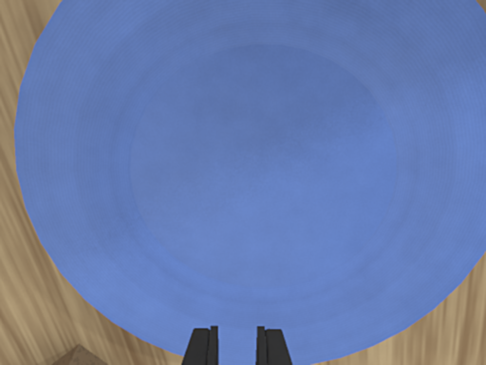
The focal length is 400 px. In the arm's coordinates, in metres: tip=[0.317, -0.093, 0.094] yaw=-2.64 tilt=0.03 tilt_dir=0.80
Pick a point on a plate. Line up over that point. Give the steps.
Plate: pixel (258, 164)
Spot straight below the gripper: (244, 191)
Offset right in the picture ≈ 0.007 m
Offset up in the picture ≈ 0.015 m
Picture right, in the arm's axes = (cos(yaw), sin(yaw)) = (cos(-2.64), sin(-2.64)) = (-0.877, -0.481)
Picture up, in the arm's axes = (-sin(yaw), cos(yaw)) = (0.481, -0.877)
Move = offset right × picture right + offset up × picture up = 0.007 × (-0.877, -0.481) + 0.015 × (0.481, -0.877) = (0.001, -0.017) m
Target = tip + move = (0.317, -0.093) + (0.001, -0.017) = (0.318, -0.110) m
Distance to move = √(0.001² + (-0.017)²) = 0.017 m
Lined up to begin with (within 0.02 m)? 0.017 < 0.02, so yes
